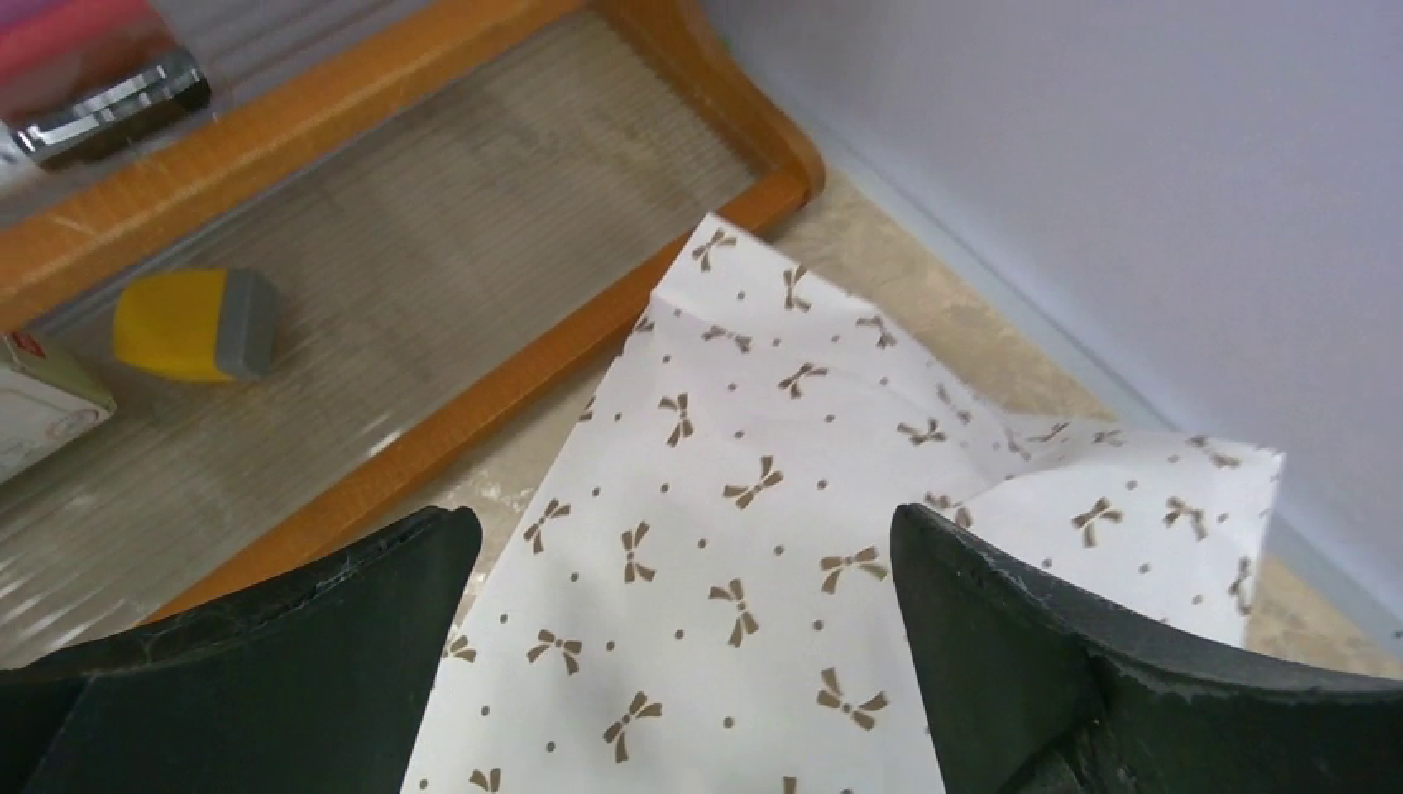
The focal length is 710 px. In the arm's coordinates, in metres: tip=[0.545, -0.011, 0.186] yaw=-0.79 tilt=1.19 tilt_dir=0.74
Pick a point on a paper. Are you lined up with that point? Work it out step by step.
Paper: pixel (679, 660)
Spot straight below the gripper: (662, 560)
Error right in the picture ≈ 0.005 m
Error up in the picture ≈ -0.028 m
Picture right, in the arm's axes = (cos(yaw), sin(yaw)) = (cos(-0.79), sin(-0.79)) = (0.704, -0.710)
Picture up, in the arm's axes = (-sin(yaw), cos(yaw)) = (0.710, 0.704)
Move = error right × picture right + error up × picture up = 0.005 × (0.704, -0.710) + (-0.028) × (0.710, 0.704) = (-0.016, -0.023) m
Goal = tip + move = (0.545, -0.011) + (-0.016, -0.023) = (0.529, -0.034) m
Length of the move = √((-0.016)² + (-0.023)²) = 0.028 m
Lined up (within 0.02 m)? 0.028 ≥ 0.02, so no
